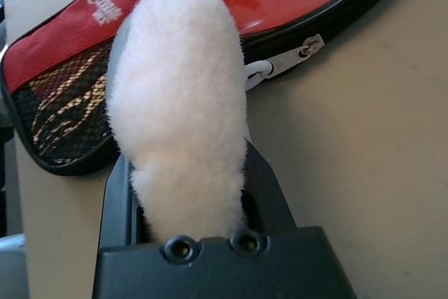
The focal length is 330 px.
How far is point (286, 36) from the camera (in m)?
0.16
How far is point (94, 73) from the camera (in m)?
0.18
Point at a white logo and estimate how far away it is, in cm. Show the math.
Position in the image: (108, 11)
Endpoints: (93, 17), (110, 0)
Apparent size = sqrt((110 - 93)^2 + (17 - 0)^2) = 24 px
Real size: about 1.4 cm
Distance from the camera = focal length * real size / apparent size = 330 * 1.4 / 24 = 19.2 cm
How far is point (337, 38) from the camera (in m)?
0.18
